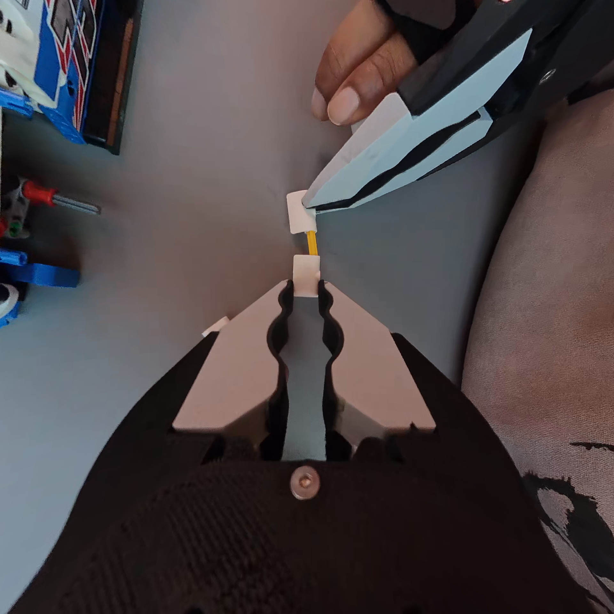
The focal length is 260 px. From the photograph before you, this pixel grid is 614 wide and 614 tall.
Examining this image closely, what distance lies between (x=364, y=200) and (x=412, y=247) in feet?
0.210

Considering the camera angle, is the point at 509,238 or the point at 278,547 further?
the point at 509,238

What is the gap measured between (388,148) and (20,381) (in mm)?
189

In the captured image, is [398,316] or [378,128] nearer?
[378,128]

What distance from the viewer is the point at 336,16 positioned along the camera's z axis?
0.161 metres

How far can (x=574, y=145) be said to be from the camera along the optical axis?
17.9 cm

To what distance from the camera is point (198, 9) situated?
0.434 feet

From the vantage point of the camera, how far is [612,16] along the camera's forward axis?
0.090 m

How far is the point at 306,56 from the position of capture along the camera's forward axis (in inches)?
6.09

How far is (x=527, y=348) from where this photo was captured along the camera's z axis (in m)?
0.172

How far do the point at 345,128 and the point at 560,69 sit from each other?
0.101 m

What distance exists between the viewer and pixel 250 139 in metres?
0.145

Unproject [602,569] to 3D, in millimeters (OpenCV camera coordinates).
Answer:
(157, 140, 137)

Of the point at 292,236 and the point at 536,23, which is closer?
the point at 536,23

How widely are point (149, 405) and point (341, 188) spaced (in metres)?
0.123

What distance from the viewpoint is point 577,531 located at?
0.474 ft

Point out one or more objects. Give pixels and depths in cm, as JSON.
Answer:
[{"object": "pinkish-grey garment", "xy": [548, 299], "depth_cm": 17.0}, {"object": "grey worktop", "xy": [186, 166], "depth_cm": 13.3}, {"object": "short yellow axle", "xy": [311, 243], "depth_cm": 15.0}, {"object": "model", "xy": [40, 83], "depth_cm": 8.5}, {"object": "red bush", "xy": [41, 193], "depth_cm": 9.9}]

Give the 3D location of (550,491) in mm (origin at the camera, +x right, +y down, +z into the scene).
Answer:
(145, 110, 153)
